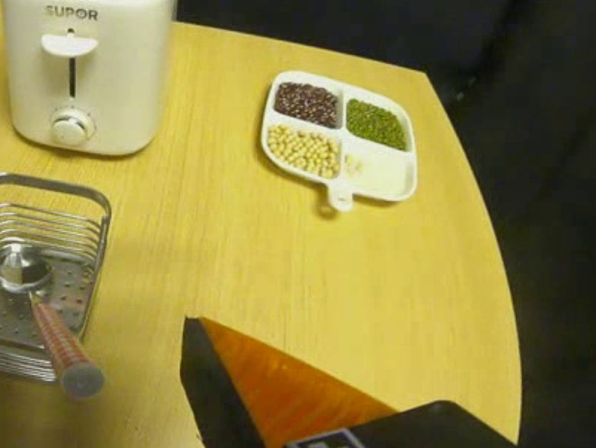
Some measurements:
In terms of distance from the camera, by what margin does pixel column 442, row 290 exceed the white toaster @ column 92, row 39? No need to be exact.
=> 0.13m
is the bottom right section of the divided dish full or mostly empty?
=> mostly empty
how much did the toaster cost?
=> i can't tell the toaster's price from a photo.
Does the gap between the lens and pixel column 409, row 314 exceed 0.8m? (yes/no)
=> no
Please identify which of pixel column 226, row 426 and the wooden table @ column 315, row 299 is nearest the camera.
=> pixel column 226, row 426
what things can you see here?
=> there's a white toaster, a divided dish of beans, a metal rack and a utensil with a patterned handle on a wooden table.
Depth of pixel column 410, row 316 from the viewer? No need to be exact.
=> 0.36m
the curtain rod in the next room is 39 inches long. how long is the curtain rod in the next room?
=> the curtain rod is 39 inches long.
